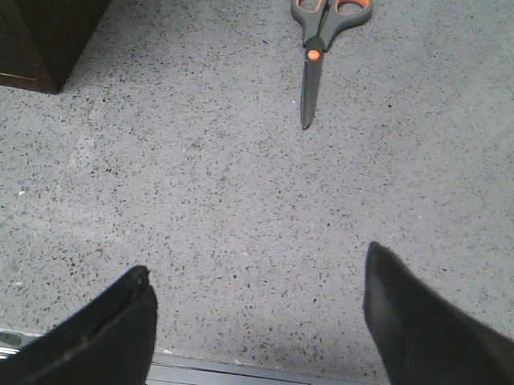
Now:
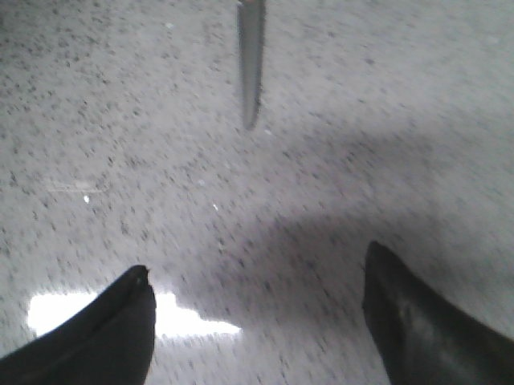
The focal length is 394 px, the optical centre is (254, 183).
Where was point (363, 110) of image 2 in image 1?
[386, 129]
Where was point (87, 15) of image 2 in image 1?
[203, 50]
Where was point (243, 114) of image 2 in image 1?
[303, 118]
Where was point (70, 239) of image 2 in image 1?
[167, 173]
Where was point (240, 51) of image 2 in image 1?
[303, 84]
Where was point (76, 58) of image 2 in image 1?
[192, 71]
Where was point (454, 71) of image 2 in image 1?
[446, 118]
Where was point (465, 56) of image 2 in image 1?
[453, 111]
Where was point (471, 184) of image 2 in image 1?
[464, 184]
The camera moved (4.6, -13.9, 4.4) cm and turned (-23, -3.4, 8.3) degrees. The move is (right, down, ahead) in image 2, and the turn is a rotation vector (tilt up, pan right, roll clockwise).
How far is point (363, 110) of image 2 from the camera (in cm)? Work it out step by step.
Same point in image 1: (386, 129)
Lens distortion: small
Corrected for the turn = (386, 129) rotated by (23, 3.4, -8.3) degrees = (414, -81)
Shift in y = -81 - 110 = -191 px
Pixels from centre = -81 - 183 = -264 px
Depth = (focal length * move down - pixels from centre * move ahead) / shift = (394 * (-13.9) - (-264) * 4.4) / (-191) = (-5476.6 - (-1161.6)) / (-191) = -4315 / (-191) = 22.6 cm
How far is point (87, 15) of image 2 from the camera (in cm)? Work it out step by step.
Same point in image 1: (203, 50)
Lens distortion: small
Corrected for the turn = (203, 50) rotated by (23, 3.4, -8.3) degrees = (180, -154)
Shift in y = -154 - 15 = -169 px
Pixels from centre = -154 - 183 = -337 px
Depth = (focal length * move down - pixels from centre * move ahead) / shift = (394 * (-13.9) - (-337) * 4.4) / (-169) = (-5476.6 - (-1482.8)) / (-169) = -3993.8 / (-169) = 23.6 cm
